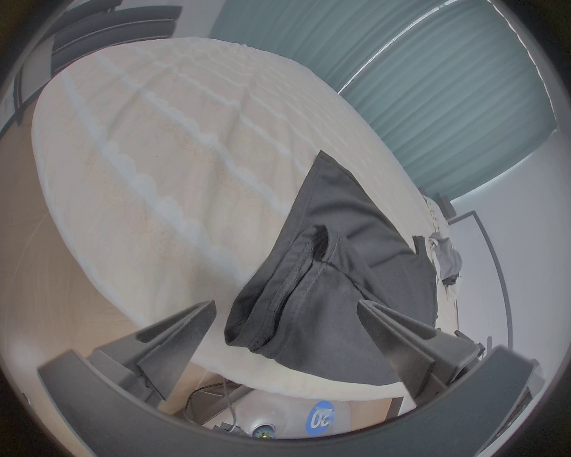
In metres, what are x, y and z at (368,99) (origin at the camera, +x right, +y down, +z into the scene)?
(0.750, -1.150, 1.016)

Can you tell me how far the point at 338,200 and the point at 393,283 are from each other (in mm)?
172

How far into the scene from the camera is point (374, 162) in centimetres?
43.9

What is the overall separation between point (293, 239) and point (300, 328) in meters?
0.079

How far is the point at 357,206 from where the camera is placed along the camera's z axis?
0.719ft

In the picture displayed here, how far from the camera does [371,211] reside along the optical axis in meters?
0.242

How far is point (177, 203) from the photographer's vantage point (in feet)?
0.325

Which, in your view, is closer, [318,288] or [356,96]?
[318,288]

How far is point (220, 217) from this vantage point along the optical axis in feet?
0.377

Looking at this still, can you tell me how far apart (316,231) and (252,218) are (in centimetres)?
6.5

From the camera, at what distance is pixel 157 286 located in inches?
2.97

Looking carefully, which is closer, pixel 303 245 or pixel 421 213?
pixel 303 245

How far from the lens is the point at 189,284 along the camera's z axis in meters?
0.087

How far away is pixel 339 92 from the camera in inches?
41.84

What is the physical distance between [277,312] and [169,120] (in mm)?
208

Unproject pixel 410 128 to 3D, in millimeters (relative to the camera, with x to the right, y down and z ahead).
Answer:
(1163, -923, 1017)

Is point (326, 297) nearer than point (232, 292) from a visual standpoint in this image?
No

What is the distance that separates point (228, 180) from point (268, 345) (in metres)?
0.139

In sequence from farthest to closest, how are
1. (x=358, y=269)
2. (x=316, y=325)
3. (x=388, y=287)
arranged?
(x=388, y=287) → (x=358, y=269) → (x=316, y=325)

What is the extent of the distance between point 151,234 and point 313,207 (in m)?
0.150

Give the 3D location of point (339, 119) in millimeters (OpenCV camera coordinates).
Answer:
(184, -364, 435)

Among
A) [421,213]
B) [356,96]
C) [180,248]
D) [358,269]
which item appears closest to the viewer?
[180,248]

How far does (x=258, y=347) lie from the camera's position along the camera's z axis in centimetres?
9.5
